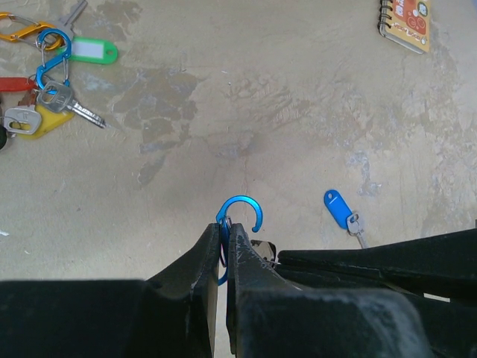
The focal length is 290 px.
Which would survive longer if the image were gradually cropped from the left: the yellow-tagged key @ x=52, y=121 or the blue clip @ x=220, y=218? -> The blue clip
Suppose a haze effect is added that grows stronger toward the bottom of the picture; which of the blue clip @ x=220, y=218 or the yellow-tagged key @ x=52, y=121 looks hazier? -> The blue clip
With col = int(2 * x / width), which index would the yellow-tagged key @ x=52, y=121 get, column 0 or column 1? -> Column 0
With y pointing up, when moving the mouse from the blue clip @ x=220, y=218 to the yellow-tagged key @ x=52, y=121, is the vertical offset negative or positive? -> Positive
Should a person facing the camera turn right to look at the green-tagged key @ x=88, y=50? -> Yes
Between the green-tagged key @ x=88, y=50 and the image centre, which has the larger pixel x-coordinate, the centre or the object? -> The centre
